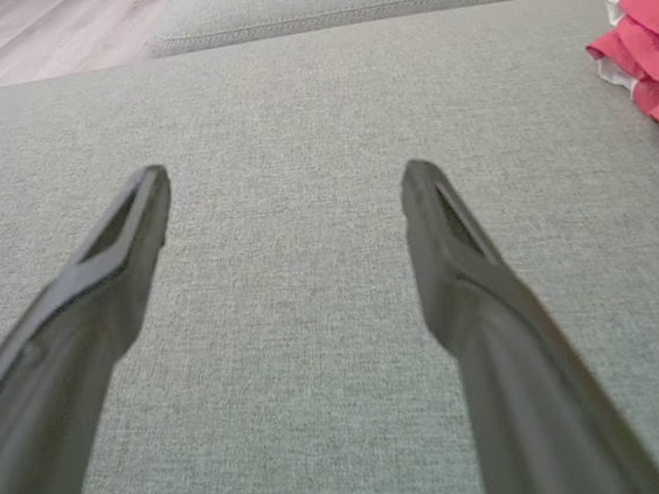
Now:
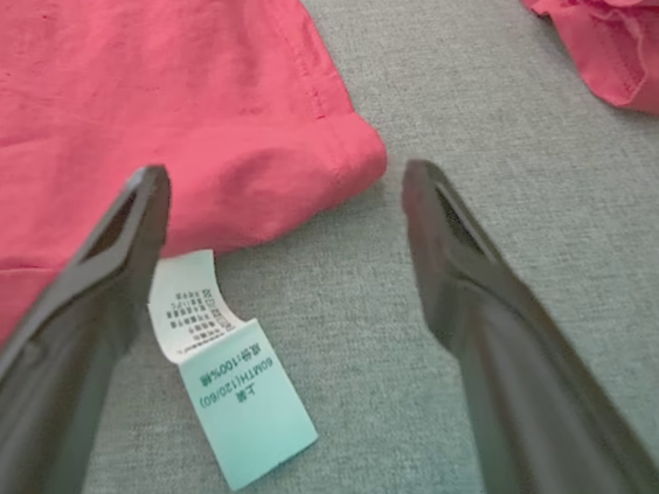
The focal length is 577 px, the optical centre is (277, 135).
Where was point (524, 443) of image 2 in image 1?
on the gripper
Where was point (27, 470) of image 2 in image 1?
on the gripper
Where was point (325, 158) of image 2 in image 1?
hidden
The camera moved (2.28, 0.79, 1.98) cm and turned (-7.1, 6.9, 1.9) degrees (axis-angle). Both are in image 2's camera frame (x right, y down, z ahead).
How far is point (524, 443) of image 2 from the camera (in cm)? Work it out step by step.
In image 1: it moves with the camera, so can't triangulate
Depth by eye ~ 6.2 cm
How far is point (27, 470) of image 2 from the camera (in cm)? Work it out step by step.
In image 1: it moves with the camera, so can't triangulate
Depth by eye ~ 5.9 cm
